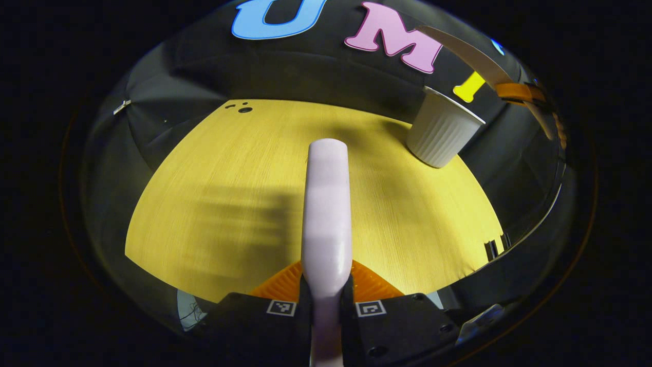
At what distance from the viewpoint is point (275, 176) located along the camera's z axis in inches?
12.55

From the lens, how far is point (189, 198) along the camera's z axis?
239mm

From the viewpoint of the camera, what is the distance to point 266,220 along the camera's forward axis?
0.826ft

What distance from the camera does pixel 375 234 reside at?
0.270 m

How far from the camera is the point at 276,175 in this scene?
321 mm

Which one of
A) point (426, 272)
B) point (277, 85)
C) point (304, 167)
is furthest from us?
point (277, 85)

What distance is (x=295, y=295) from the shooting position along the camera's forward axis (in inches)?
3.08

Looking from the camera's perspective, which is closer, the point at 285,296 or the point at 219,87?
the point at 285,296

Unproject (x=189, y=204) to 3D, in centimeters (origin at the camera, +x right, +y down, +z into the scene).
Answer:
(-26.0, 4.3, 23.2)

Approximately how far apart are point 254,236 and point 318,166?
178mm

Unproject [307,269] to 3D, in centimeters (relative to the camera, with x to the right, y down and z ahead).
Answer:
(-1.3, 6.7, 9.9)

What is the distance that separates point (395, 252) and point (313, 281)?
21.2 centimetres

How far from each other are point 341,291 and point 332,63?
25.11 inches

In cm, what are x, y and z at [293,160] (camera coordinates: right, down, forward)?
(-7.4, -6.0, 36.1)

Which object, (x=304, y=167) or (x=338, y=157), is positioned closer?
(x=338, y=157)

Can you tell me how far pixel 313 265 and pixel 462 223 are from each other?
43.7 cm

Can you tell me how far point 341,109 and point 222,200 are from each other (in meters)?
0.580

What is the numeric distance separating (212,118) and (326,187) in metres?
0.580

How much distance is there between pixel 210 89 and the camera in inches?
17.45

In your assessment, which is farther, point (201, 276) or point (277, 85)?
point (277, 85)

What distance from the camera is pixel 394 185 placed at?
36.3cm

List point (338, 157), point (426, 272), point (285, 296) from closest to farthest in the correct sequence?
point (285, 296) → point (338, 157) → point (426, 272)

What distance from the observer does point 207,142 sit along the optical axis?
13.91 inches
